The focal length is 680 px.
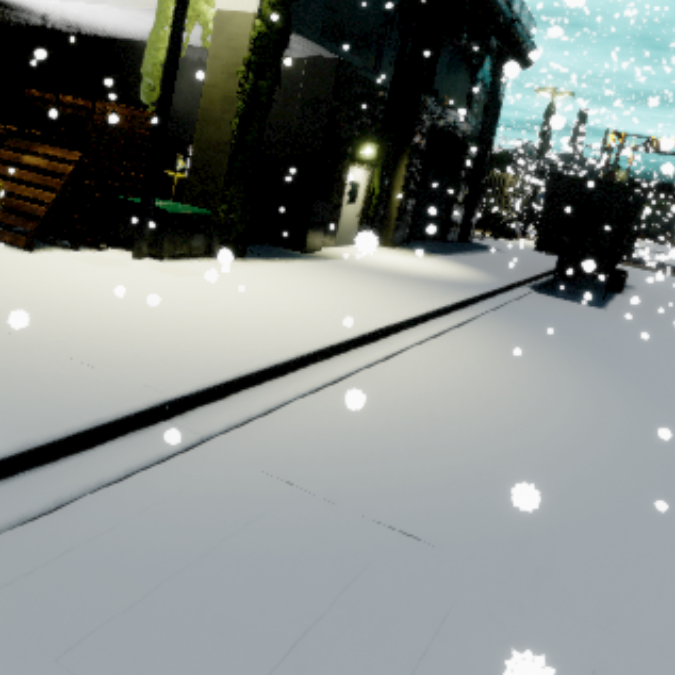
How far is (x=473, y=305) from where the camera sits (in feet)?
51.0

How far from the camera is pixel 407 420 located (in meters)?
7.59

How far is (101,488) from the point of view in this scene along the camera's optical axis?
493 cm

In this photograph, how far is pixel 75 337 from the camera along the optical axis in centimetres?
712

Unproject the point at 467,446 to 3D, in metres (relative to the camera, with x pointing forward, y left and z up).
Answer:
(7.24, -1.30, -1.03)

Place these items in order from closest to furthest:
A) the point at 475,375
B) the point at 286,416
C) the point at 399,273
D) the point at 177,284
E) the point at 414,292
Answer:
the point at 286,416 → the point at 475,375 → the point at 177,284 → the point at 414,292 → the point at 399,273

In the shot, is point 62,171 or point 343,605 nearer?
point 343,605

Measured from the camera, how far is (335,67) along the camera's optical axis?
1598cm

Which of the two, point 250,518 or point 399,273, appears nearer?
point 250,518

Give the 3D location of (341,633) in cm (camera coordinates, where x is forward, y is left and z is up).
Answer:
(407, -1, -157)

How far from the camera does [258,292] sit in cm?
1121

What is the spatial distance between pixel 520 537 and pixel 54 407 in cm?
373

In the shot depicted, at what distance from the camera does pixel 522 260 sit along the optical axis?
91.5ft

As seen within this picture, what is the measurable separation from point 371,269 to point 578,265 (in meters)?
11.9

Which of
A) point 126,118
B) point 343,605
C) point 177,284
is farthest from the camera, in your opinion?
point 126,118

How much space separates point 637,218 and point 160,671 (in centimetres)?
2739

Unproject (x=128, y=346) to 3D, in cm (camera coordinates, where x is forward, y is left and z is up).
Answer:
(722, 221, -4)

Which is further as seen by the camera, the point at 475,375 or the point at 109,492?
the point at 475,375

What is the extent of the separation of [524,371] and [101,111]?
337 inches

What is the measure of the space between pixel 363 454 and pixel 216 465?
1447 millimetres

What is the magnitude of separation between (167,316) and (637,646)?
6.09 metres

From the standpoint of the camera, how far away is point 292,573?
4.48 meters

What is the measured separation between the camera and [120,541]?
174 inches
